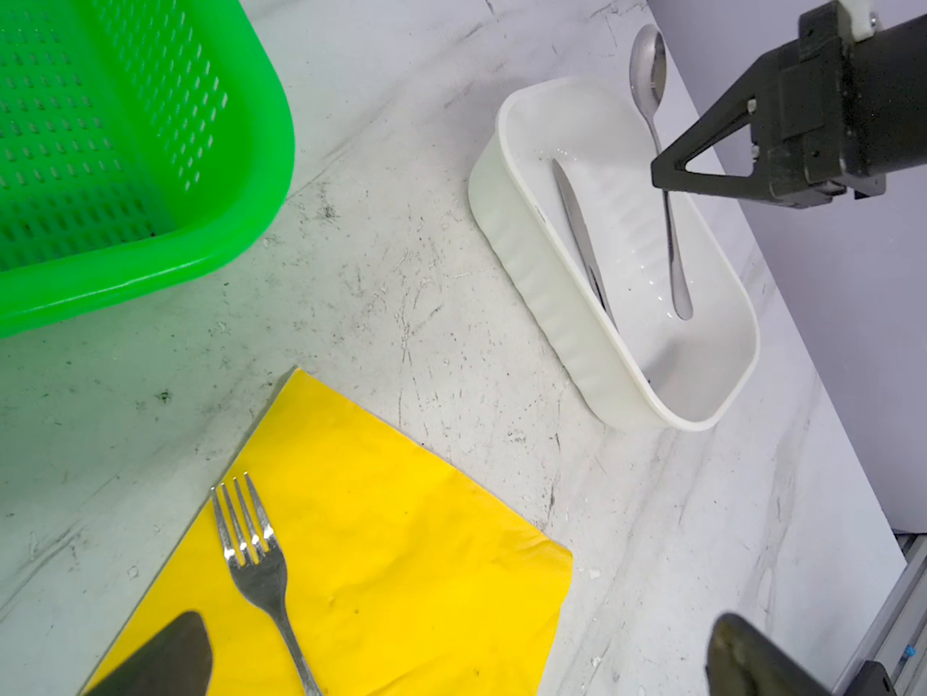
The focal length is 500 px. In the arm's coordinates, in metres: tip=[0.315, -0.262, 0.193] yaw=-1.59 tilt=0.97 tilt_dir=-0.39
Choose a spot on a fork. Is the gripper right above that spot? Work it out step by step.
Fork: at (275, 614)
Spot straight below the gripper: (287, 617)
Offset right in the picture: about -0.005 m
Offset up in the picture: about 0.001 m
Picture right, in the arm's axes = (cos(yaw), sin(yaw)) = (cos(-1.59), sin(-1.59)) = (-0.019, -1.000)
Picture up, in the arm's axes = (-sin(yaw), cos(yaw)) = (1.000, -0.019)
Move = offset right * picture right + offset up * picture up = -0.005 * (-0.019, -1.000) + 0.001 * (1.000, -0.019) = (0.001, 0.005) m
Target = tip + move = (0.315, -0.262) + (0.001, 0.005) = (0.316, -0.257) m
Distance to move = sqrt(0.001^2 + 0.005^2) = 0.005 m
Lined up (within 0.02 m)? 0.005 < 0.02, so yes
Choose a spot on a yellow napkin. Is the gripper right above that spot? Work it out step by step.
Yellow napkin: at (420, 575)
Spot straight below the gripper: (287, 617)
Offset right in the picture: about 0.067 m
Offset up in the picture: about 0.017 m
Picture right, in the arm's axes = (cos(yaw), sin(yaw)) = (cos(-1.59), sin(-1.59)) = (-0.019, -1.000)
Picture up, in the arm's axes = (-sin(yaw), cos(yaw)) = (1.000, -0.019)
Move = offset right * picture right + offset up * picture up = 0.067 * (-0.019, -1.000) + 0.017 * (1.000, -0.019) = (0.016, -0.067) m
Target = tip + move = (0.315, -0.262) + (0.016, -0.067) = (0.331, -0.329) m
Distance to move = sqrt(0.016^2 + (-0.067)^2) = 0.069 m
Lined up (within 0.02 m)? 0.069 >= 0.02, so no
